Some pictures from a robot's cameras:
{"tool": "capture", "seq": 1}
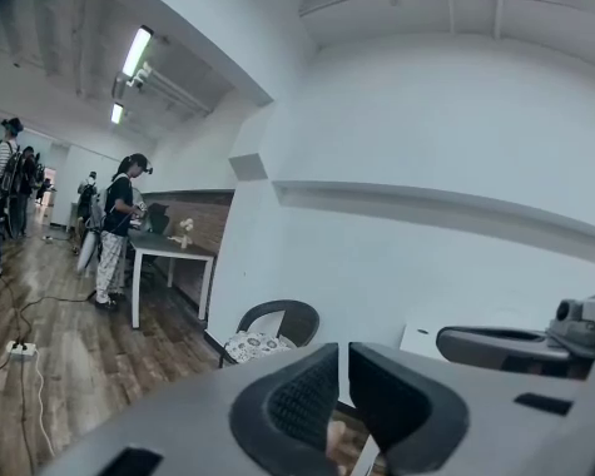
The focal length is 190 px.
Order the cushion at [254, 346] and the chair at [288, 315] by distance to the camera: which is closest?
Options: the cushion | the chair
the cushion
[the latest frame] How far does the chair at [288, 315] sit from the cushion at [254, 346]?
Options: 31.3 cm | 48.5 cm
31.3 cm
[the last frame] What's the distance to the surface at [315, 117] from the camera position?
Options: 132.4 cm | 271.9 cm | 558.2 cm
132.4 cm
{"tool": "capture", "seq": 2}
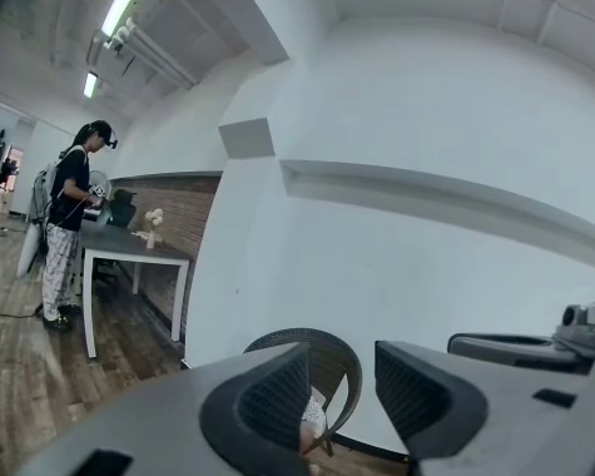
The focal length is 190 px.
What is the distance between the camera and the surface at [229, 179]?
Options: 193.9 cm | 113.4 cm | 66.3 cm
113.4 cm
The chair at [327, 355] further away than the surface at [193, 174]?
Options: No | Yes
No
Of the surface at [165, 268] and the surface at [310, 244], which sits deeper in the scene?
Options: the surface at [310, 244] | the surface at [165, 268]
the surface at [165, 268]
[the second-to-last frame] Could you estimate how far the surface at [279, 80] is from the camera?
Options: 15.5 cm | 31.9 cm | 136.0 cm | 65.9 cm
136.0 cm
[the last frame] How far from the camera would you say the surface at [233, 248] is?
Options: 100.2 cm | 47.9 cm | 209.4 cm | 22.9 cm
100.2 cm
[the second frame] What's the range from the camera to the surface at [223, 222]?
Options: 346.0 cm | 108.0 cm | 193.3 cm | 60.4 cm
108.0 cm
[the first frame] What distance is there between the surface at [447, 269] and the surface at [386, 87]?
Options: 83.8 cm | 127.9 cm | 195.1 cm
127.9 cm
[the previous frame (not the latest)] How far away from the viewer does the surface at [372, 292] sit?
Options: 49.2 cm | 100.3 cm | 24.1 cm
100.3 cm
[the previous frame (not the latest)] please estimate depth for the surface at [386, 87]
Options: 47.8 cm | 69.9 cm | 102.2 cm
102.2 cm
